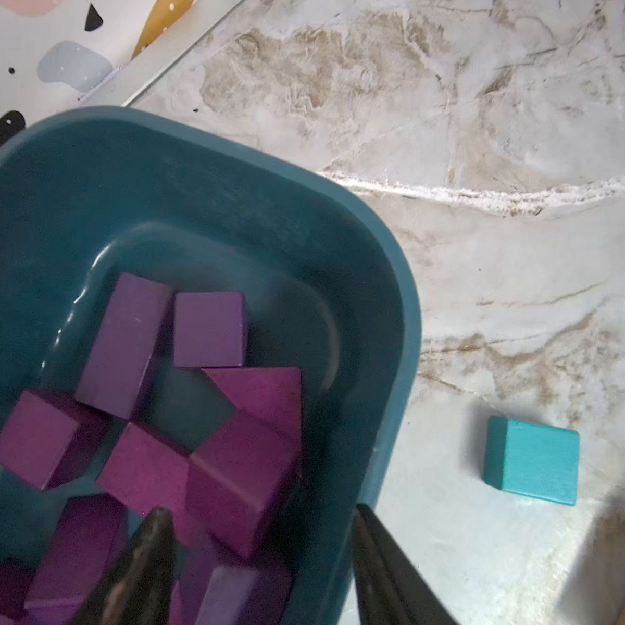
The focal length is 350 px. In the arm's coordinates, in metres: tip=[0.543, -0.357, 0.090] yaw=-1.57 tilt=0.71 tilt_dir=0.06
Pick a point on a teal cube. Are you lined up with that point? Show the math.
Teal cube: at (532, 454)
Spot straight below the gripper: (267, 503)
Error right in the picture ≈ 0.109 m
Error up in the picture ≈ 0.011 m
Picture right, in the arm's axes = (cos(yaw), sin(yaw)) = (cos(-1.57), sin(-1.57)) = (0.001, -1.000)
Picture up, in the arm's axes = (-sin(yaw), cos(yaw)) = (1.000, 0.001)
Move = error right × picture right + error up × picture up = 0.109 × (0.001, -1.000) + 0.011 × (1.000, 0.001) = (0.011, -0.109) m
Goal = tip + move = (0.543, -0.357) + (0.011, -0.109) = (0.554, -0.466) m
Distance to move = √(0.011² + (-0.109)²) = 0.110 m
Lined up (within 0.02 m)? 0.110 ≥ 0.02, so no
